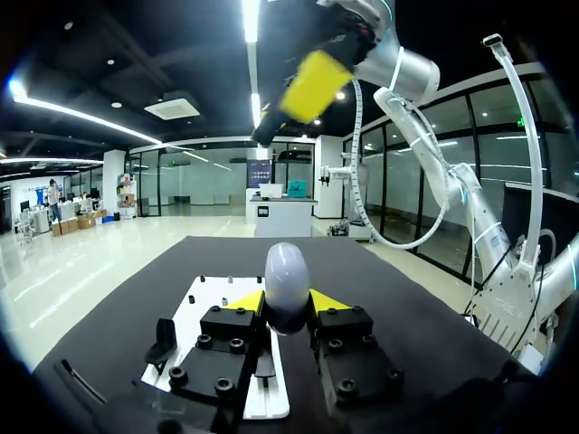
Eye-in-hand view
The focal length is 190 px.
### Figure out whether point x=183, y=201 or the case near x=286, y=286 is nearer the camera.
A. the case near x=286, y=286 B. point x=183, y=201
A

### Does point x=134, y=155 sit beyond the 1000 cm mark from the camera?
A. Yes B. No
B

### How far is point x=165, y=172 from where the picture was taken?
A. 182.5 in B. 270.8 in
A

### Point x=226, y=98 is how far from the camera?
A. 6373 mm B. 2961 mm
B

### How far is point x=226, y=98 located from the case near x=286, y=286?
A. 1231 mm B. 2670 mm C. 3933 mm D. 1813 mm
C

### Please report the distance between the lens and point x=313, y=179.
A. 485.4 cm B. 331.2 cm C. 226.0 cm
A

